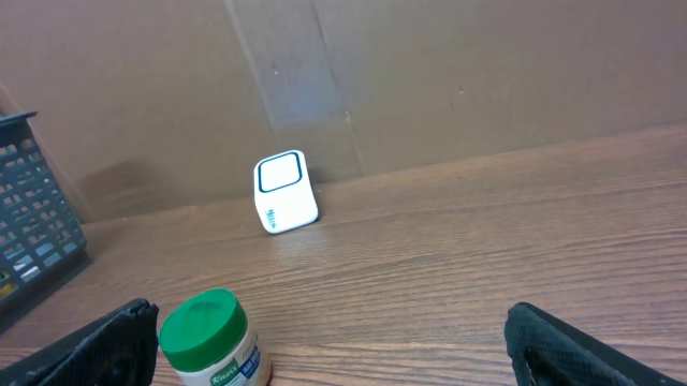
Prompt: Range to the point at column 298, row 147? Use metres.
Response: 0.665

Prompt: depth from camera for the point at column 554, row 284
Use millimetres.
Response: 311

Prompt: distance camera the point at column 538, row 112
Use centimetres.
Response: 53.5

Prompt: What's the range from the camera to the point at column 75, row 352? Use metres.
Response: 0.066

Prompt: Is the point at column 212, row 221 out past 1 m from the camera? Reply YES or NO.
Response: NO.

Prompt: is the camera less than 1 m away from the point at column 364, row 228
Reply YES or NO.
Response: YES.

